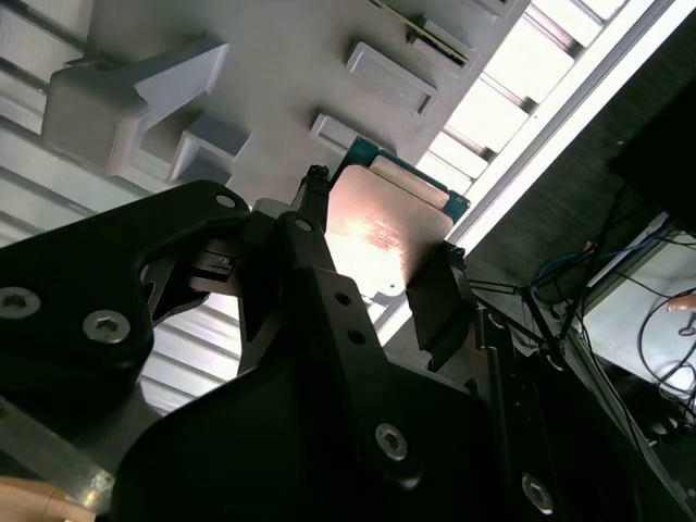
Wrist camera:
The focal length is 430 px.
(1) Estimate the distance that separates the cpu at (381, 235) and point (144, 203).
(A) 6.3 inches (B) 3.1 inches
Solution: (B)
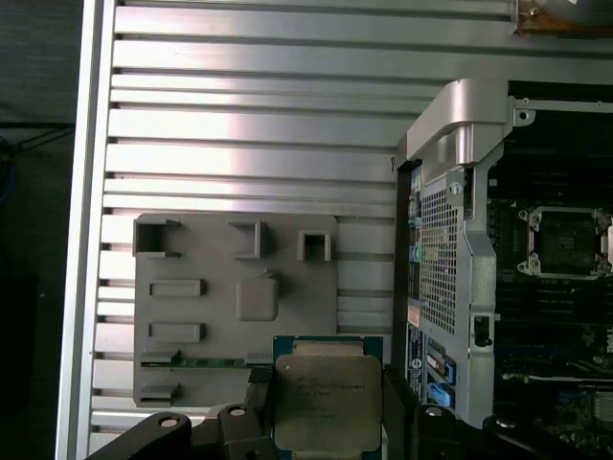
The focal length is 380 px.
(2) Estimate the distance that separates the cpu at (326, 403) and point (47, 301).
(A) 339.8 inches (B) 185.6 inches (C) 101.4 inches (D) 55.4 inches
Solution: (D)
